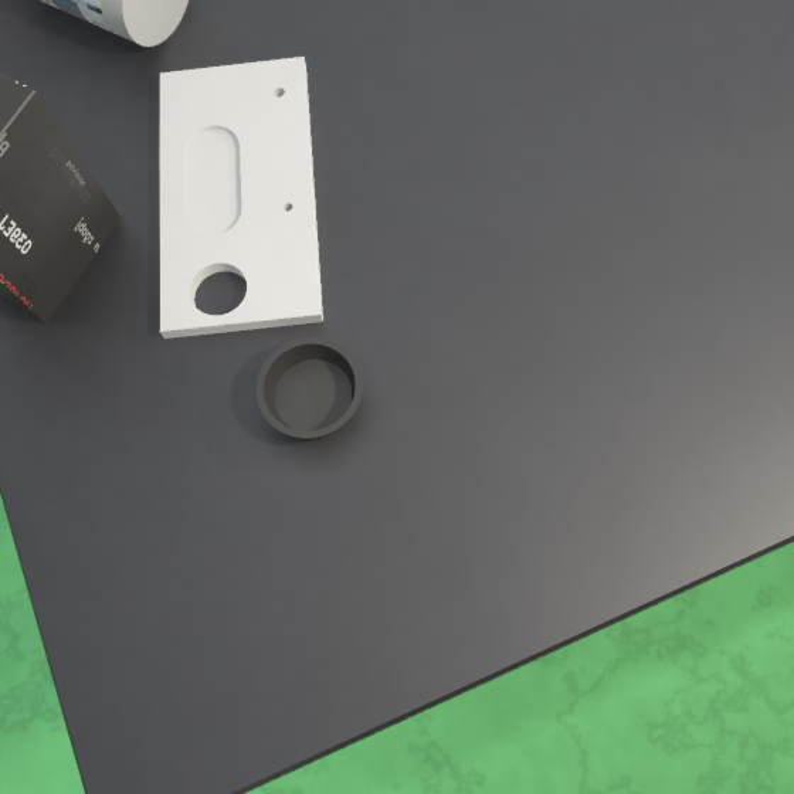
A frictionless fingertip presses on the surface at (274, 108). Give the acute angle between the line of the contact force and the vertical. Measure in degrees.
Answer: Around 0 degrees
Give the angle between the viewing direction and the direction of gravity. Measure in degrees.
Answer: Around 20 degrees
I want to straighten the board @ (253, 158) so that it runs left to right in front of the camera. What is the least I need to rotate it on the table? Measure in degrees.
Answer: Around 85 degrees
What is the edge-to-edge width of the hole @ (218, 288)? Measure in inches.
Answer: Around 1in
